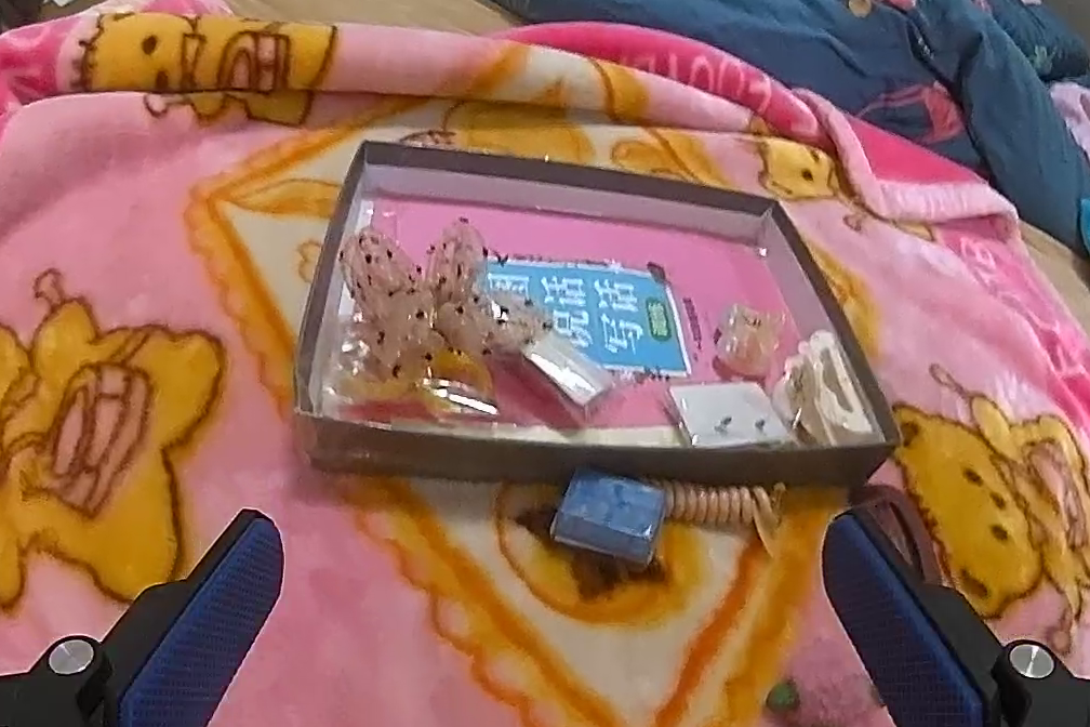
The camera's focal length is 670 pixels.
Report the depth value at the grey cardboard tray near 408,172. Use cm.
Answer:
The depth is 42.7 cm.
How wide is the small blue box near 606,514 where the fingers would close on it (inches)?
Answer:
My estimate is 1.7 in.
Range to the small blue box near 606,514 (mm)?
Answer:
About 266 mm.
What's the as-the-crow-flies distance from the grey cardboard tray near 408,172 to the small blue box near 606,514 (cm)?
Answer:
Around 27.0 cm.
